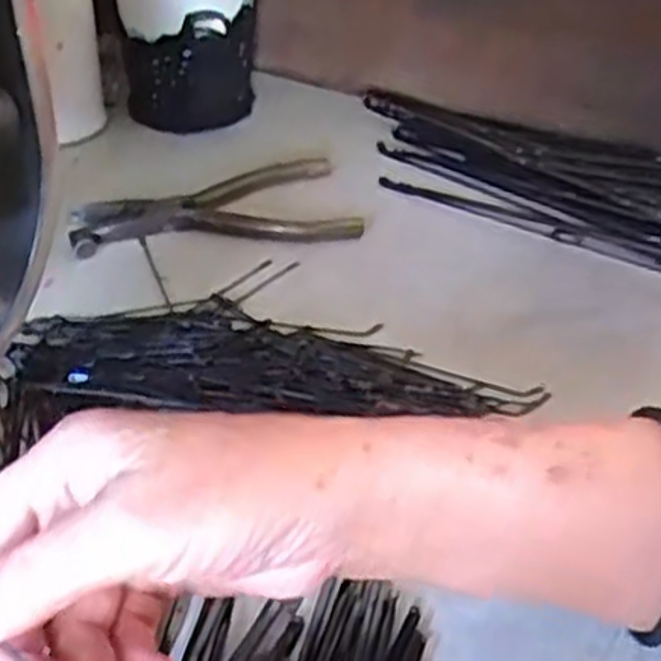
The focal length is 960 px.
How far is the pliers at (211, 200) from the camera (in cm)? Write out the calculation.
Edges: (69, 241), (365, 221)
Real span across the view ≈ 16.6 cm
Apparent span = √((365 - 69)² + (241 - 221)²) = 297 px
Depth = focal length · real span / apparent span = 960 · 16.6 / 297 = 53.7 cm
